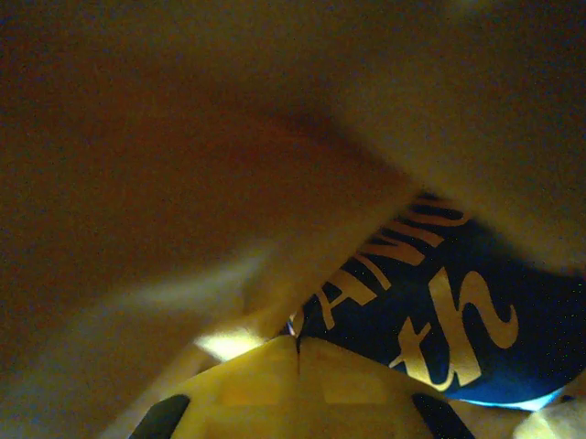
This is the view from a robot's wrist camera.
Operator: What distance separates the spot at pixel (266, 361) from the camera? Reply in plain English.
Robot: Roughly 3.0 inches from the viewpoint.
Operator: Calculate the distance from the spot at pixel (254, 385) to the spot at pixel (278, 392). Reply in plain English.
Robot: Approximately 0.3 inches.
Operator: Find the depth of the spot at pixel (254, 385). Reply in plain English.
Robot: I'd estimate 2.8 inches.
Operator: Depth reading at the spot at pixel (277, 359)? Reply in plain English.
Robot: That's 3.1 inches.
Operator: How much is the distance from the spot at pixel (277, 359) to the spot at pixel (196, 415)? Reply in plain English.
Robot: I'd say 0.9 inches.
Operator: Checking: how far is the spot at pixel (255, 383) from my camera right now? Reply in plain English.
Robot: That's 2.8 inches.
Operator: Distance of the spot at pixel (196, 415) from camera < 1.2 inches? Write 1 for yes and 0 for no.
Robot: 0
